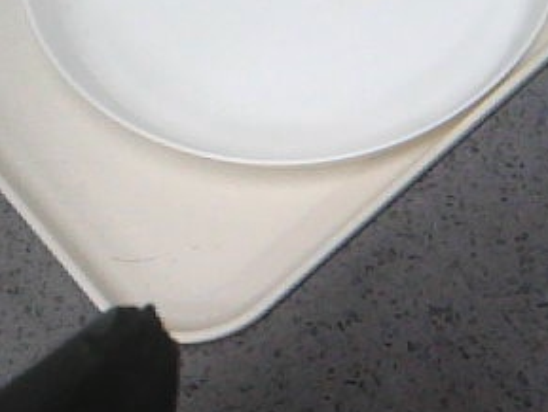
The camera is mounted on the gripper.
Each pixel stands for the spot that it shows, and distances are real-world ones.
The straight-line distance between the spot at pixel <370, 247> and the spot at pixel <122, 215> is 3.1 inches.
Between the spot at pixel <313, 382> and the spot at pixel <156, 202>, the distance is 3.0 inches.
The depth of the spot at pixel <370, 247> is 11.4 inches.
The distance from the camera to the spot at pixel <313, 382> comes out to 10.8 inches.
